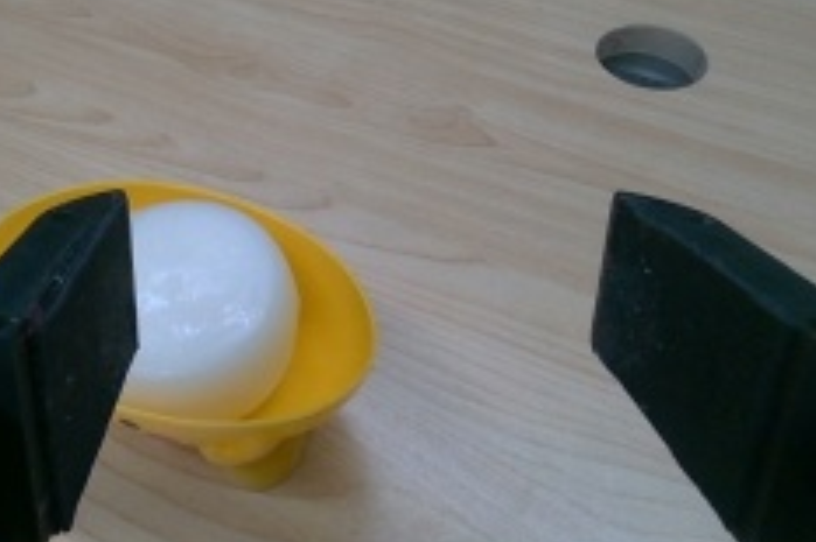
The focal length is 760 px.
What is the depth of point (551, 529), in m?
0.221
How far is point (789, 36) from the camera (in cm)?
36.3
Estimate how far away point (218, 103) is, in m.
0.359
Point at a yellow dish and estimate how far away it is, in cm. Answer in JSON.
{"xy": [250, 445], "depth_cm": 19.9}
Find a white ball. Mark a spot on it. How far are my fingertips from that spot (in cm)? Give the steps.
Where the fingertips would meet: pixel (363, 260), depth ≈ 11.2 cm
White ball: pixel (215, 277), depth ≈ 20.8 cm
Ahead = object depth - fingertip depth = 20.8 - 11.2 = 9.6 cm
Right of the fingertips ≈ -3.3 cm
Down from the fingertips ≈ 1.0 cm
Straight-line distance = √(ahead² + right² + down²) = √(9.6² + (-3.3)² + 1.0²) = 10.2 cm
